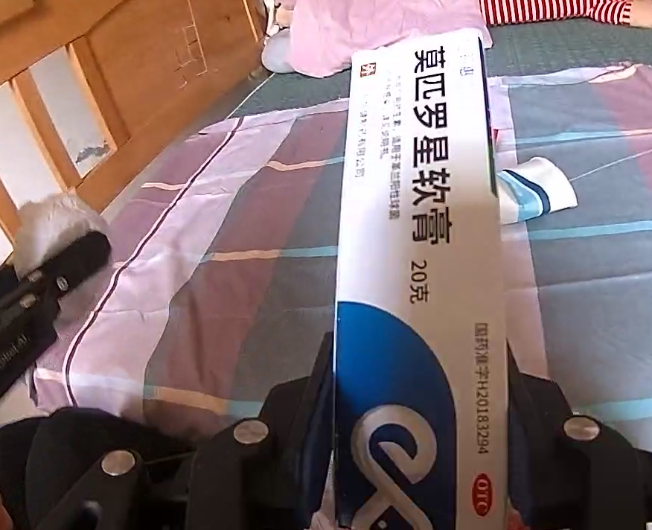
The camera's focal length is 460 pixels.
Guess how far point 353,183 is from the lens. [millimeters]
116 mm
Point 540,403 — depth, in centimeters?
8.4 cm
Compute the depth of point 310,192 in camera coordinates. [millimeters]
640 mm
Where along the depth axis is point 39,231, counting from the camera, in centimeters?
18.6 cm
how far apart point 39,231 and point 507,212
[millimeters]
418 mm
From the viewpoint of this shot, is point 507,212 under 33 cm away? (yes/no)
no
